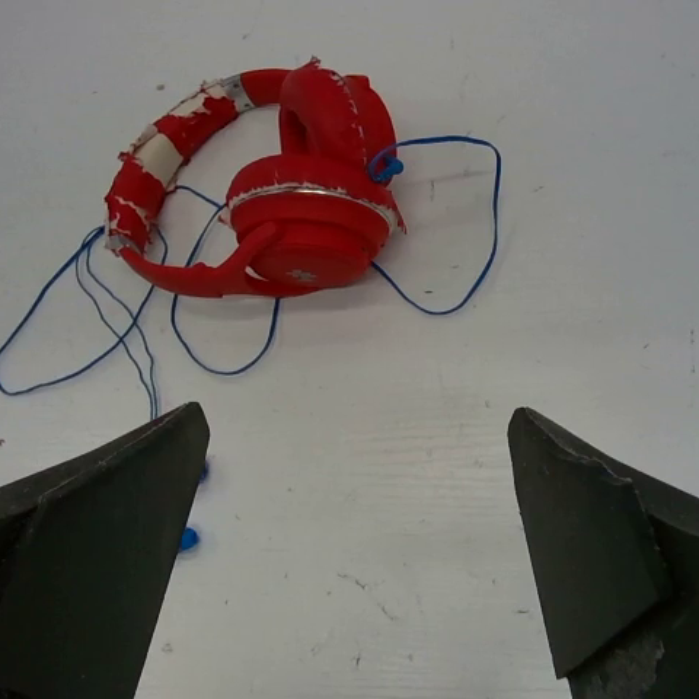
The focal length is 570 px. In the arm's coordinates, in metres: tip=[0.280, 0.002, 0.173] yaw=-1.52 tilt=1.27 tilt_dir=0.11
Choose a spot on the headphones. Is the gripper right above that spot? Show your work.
Headphones: pixel (299, 233)
Where the gripper would land: (423, 501)
Gap right in the picture ≈ -0.052 m
Gap up in the picture ≈ 0.121 m
Picture right, in the arm's axes = (cos(yaw), sin(yaw)) = (cos(-1.52), sin(-1.52)) = (0.051, -0.999)
Picture up, in the arm's axes = (-sin(yaw), cos(yaw)) = (0.999, 0.051)
Move = gap right × picture right + gap up × picture up = -0.052 × (0.051, -0.999) + 0.121 × (0.999, 0.051) = (0.118, 0.058) m
Goal = tip + move = (0.280, 0.002) + (0.118, 0.058) = (0.398, 0.060) m
Distance to move = √(0.118² + 0.058²) = 0.131 m
Lined up (within 0.02 m)? 0.131 ≥ 0.02, so no
